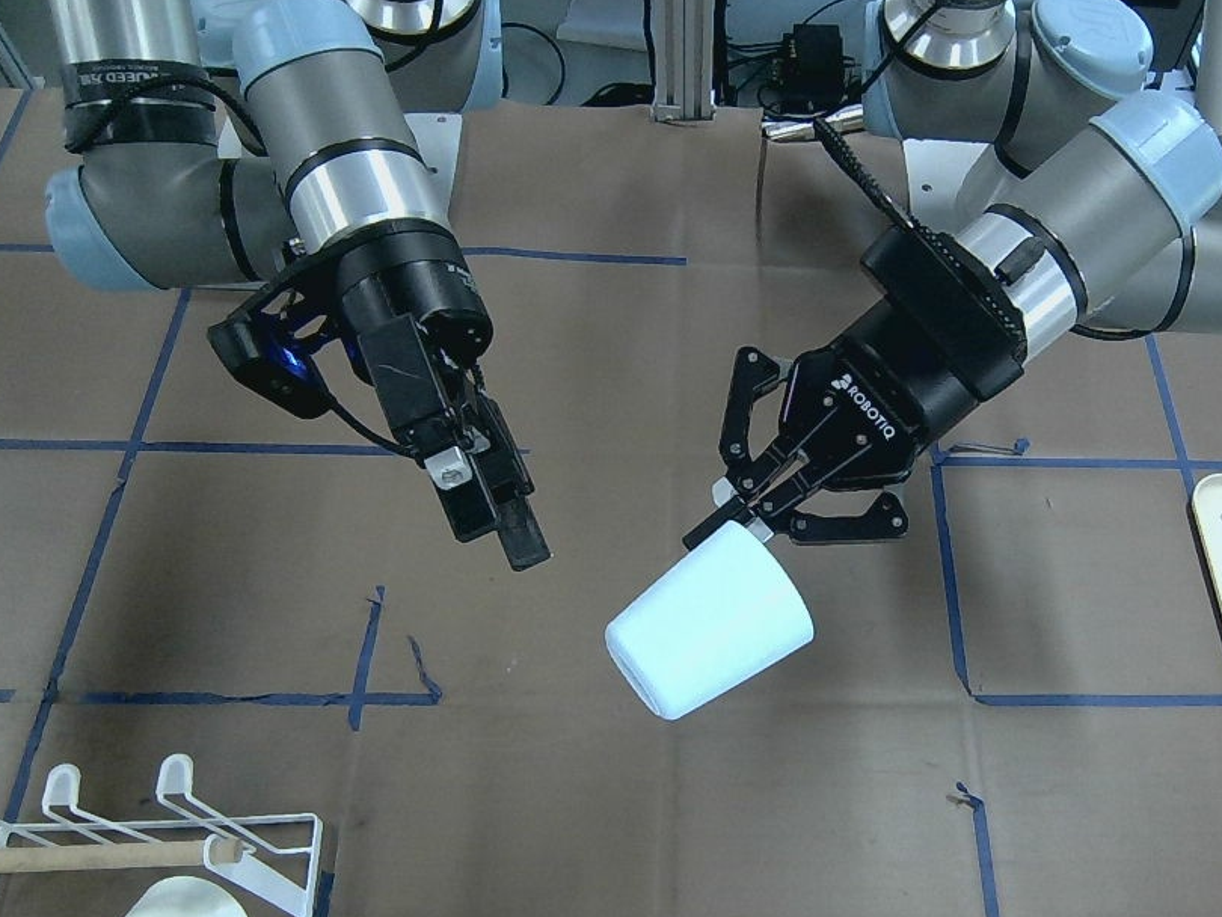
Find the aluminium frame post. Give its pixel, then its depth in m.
(682, 23), 1.092 m
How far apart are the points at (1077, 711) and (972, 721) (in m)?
0.089
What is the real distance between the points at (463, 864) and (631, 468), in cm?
36.9
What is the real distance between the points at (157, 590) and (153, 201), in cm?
37.5
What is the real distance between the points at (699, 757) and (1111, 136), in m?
0.531
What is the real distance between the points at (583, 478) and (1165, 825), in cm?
57.0
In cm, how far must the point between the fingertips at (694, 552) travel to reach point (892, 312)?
15.6
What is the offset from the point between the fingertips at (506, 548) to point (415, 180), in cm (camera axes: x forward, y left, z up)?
1.8, 5.2, 19.3
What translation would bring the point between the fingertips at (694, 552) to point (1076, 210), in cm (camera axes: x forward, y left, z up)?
-2.5, -18.8, 16.8
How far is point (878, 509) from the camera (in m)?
0.528
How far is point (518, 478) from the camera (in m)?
0.581
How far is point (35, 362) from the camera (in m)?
0.987
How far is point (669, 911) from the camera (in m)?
0.770
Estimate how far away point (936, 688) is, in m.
0.868
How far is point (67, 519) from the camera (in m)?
0.906
